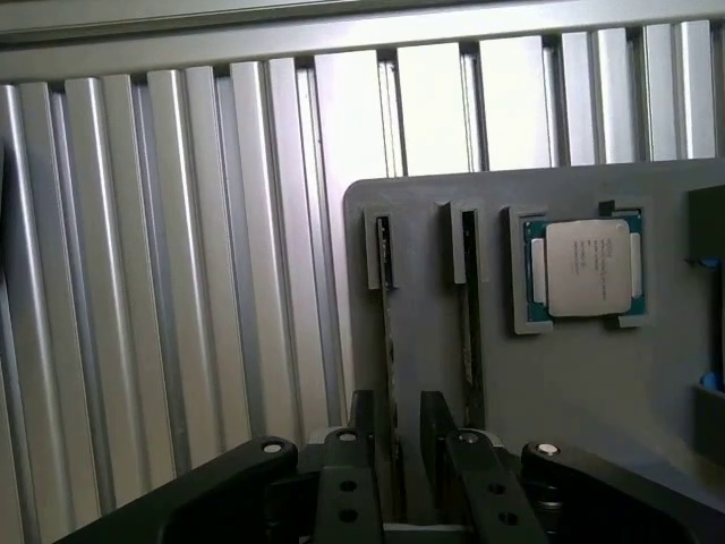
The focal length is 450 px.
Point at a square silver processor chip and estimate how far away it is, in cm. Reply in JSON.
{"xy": [587, 252], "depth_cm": 19.5}
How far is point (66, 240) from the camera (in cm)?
21.6
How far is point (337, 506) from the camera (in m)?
0.08
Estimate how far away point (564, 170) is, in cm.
20.8
